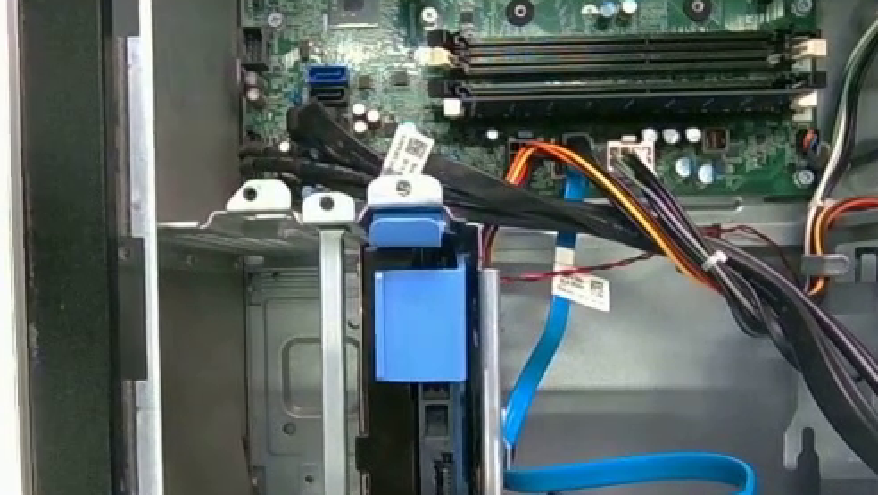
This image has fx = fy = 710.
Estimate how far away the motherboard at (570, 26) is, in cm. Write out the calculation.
Real size ≈ 23.8 cm
Endpoints: (247, 19), (816, 32)
Apparent size = √((816 - 247)² + (32 - 19)²) = 569 px
Depth = focal length · real size / apparent size = 710 · 23.8 / 569 = 29.7 cm
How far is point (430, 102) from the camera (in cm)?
30.2
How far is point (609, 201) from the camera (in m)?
0.256
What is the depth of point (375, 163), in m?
0.242
